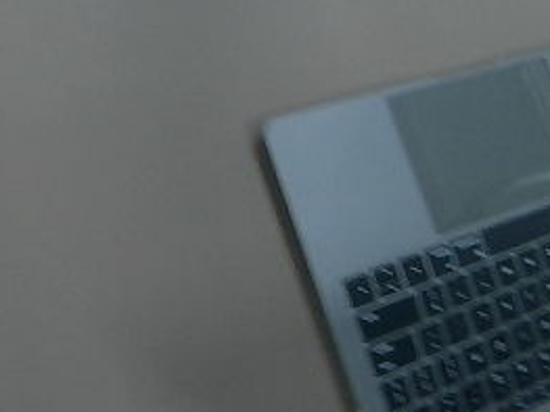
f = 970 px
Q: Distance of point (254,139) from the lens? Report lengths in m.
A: Its depth is about 0.523 m.
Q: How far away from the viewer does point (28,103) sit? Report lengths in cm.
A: Somewhere near 46.6 cm.
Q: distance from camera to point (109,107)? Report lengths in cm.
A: Estimated at 48.7 cm.
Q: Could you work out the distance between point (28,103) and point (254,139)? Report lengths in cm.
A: About 12.4 cm apart.
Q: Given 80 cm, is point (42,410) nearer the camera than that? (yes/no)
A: yes
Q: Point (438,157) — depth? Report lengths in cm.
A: The depth is 56.8 cm.
